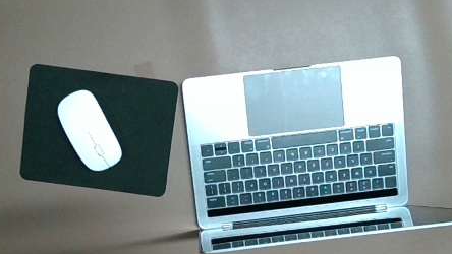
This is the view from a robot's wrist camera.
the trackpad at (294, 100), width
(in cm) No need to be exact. 8
